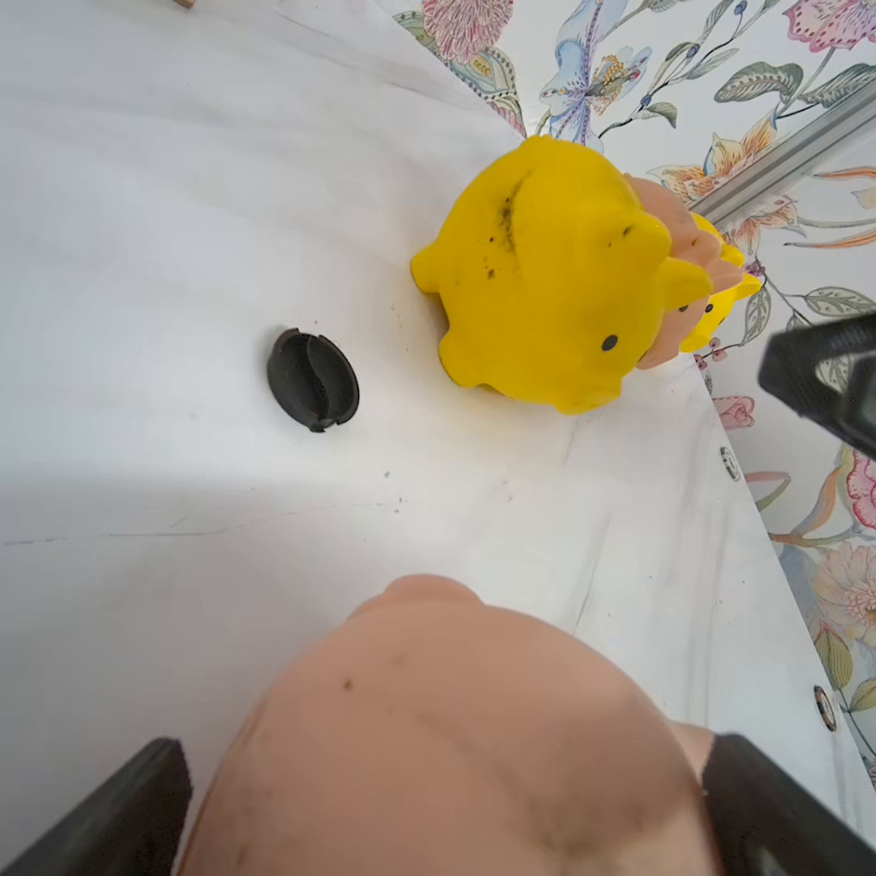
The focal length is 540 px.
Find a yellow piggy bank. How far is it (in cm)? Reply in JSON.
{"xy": [552, 274], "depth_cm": 21.0}
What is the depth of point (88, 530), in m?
0.125
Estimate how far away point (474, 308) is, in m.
0.236
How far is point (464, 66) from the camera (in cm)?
48.1
